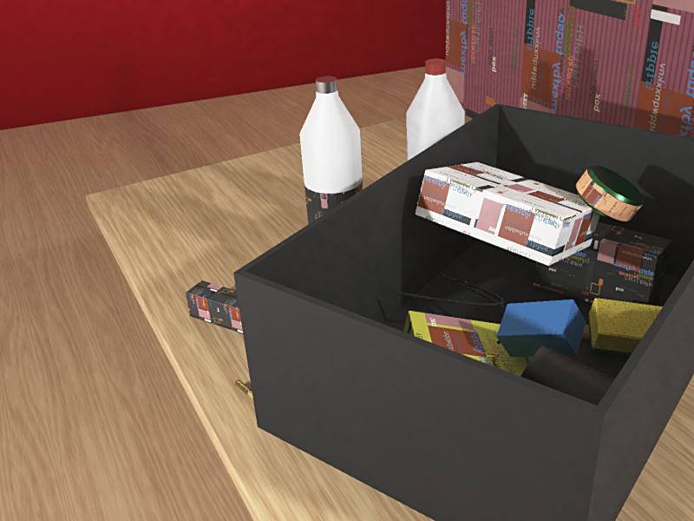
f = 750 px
Please estimate how far the block at (541,327) lies from the box at (611,267).
1. 0.469 m 2. 0.277 m
2. 0.277 m
2 m: is the block at (541,327) farther than that from the camera?
1. Yes 2. No
2. No
Distance, the spot at (383,464) to the sponge at (618,325)?
1. 0.377 m 2. 0.543 m
1. 0.377 m
distance from camera to the sponge at (618,325)?
1. 0.562 m 2. 1.638 m 3. 0.959 m 4. 2.798 m
3. 0.959 m
Which one's nearer, the spot at (422,458) or the box at (611,267)?
1. the spot at (422,458) 2. the box at (611,267)
1. the spot at (422,458)
Let me know the depth of the spot at (455,324).
1. 0.913 m 2. 0.285 m 3. 0.510 m 4. 0.159 m
1. 0.913 m
I want to know how far the spot at (598,115) is from the camera.
1. 0.990 m 2. 0.701 m 3. 1.399 m
3. 1.399 m
